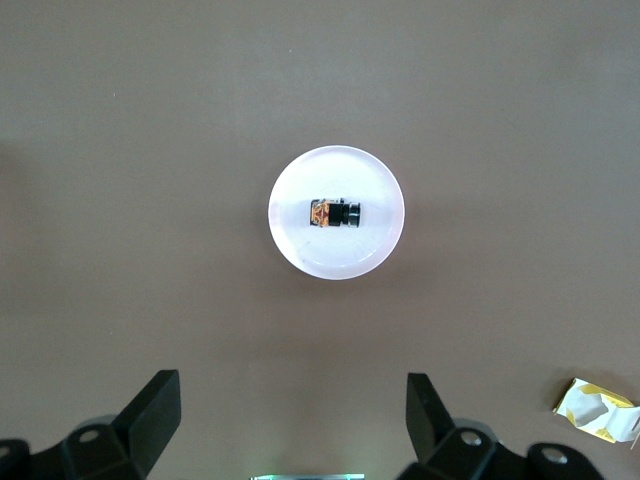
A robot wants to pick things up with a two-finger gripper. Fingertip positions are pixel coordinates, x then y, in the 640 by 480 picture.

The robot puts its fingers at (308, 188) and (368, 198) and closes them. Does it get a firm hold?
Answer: No

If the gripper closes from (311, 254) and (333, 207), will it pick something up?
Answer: No

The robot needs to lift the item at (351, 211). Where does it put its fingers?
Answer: [[334, 230], [336, 191]]

